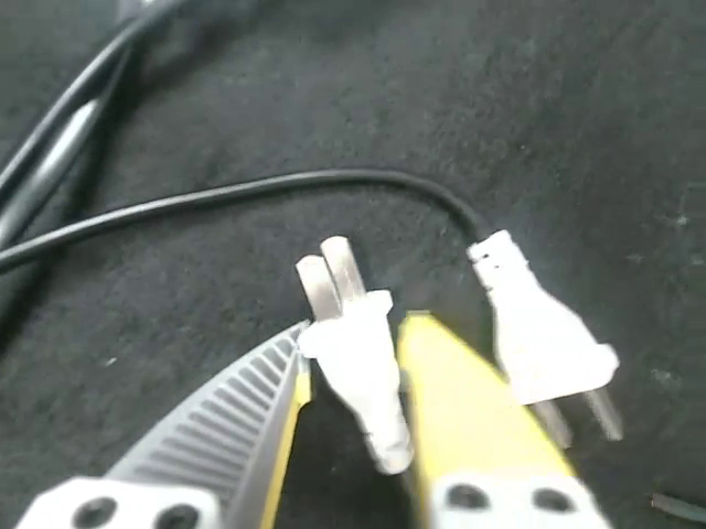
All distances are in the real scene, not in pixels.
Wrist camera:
Report the point-to-point distance between the spot at x=344, y=233 and the spot at x=121, y=288. Round it.
Answer: 5 cm
How far off is the spot at x=344, y=233 from whoever took this picture? Round it.
Answer: 11 cm
Where along the depth axis is the spot at x=692, y=358, counting from the camera? Round it.
Answer: 12 cm
Is distance camera to the spot at x=121, y=288 smaller than 5 cm? Write 1 for yes and 0 for no.
Answer: 0
i need the depth for the spot at x=478, y=159
Round it.
Answer: 11 cm
